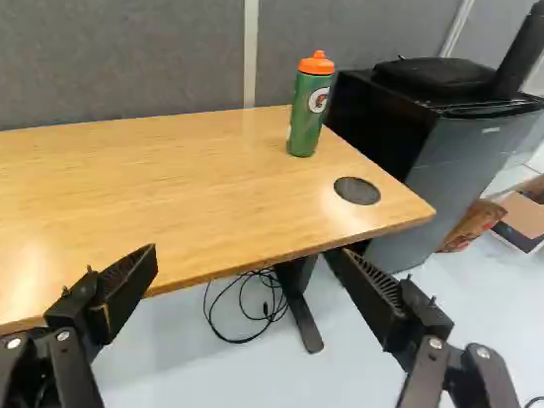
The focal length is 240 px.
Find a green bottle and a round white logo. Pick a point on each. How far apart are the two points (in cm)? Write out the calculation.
Green bottle: pixel (316, 69), depth ≈ 45.9 cm
Round white logo: pixel (319, 96), depth ≈ 49.0 cm
Offset across the image ≈ 4.2 cm
Depth offset = 49.0 - 45.9 = 3.1 cm
Total distance = √(offset across the image² + depth offset²) = √(4.2² + 3.1²) = 5.2 cm
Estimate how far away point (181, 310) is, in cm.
96.8
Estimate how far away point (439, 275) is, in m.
1.156
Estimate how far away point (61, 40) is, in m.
0.593
